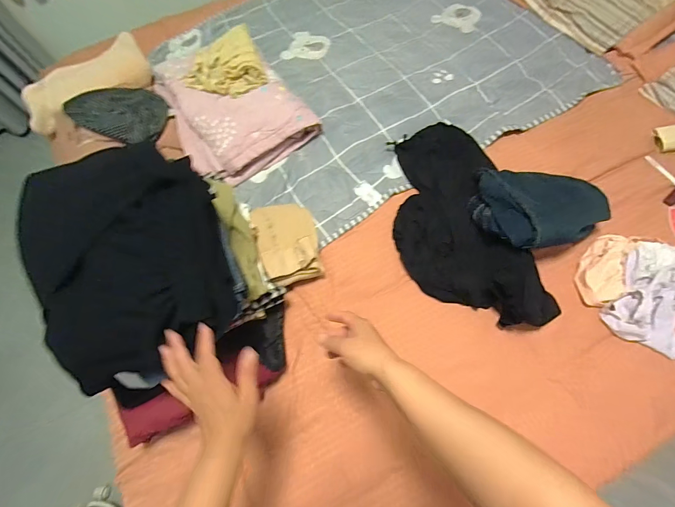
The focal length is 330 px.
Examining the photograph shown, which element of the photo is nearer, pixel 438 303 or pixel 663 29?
pixel 438 303

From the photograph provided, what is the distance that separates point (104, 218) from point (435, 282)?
25.33 inches

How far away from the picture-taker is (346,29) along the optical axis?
1.163m

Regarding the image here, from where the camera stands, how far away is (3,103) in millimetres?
1517

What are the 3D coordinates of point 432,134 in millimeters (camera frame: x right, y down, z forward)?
(261, -328, 892)

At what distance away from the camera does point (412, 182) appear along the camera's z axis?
874 mm

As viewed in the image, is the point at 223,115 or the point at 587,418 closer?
the point at 587,418

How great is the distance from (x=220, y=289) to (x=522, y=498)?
42.2cm

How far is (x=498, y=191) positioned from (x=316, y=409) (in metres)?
0.625

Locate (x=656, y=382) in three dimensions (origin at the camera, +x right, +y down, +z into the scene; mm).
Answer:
(657, 265, 669)

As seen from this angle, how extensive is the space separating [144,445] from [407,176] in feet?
2.860

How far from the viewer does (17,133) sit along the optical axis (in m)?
1.617

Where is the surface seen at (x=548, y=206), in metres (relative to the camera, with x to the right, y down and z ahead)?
(0.438, -0.097, 0.674)

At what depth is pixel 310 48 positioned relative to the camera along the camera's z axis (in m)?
1.133

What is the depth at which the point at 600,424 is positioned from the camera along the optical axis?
0.648 metres

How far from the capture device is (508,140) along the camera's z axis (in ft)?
3.006

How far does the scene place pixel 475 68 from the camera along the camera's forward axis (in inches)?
40.74

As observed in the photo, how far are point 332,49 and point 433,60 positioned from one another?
0.346 metres

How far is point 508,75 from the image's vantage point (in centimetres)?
102.0

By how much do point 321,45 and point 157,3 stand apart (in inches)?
45.00

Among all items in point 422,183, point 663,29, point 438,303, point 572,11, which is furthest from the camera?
point 572,11

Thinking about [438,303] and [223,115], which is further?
[223,115]

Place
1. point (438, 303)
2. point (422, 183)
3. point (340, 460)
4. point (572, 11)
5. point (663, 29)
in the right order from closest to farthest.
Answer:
1. point (340, 460)
2. point (438, 303)
3. point (422, 183)
4. point (663, 29)
5. point (572, 11)
